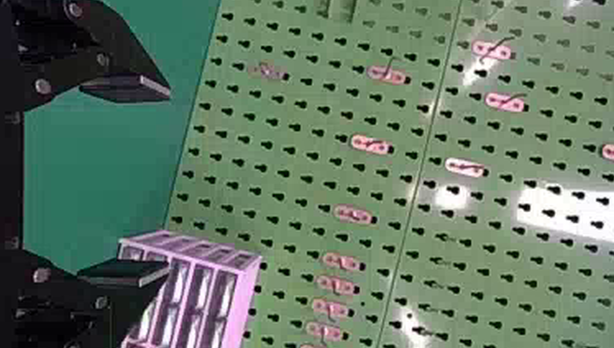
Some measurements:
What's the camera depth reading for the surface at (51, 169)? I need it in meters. 0.436 metres
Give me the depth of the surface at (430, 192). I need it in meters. 0.719 metres
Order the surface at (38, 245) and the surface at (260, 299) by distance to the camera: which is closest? the surface at (38, 245)
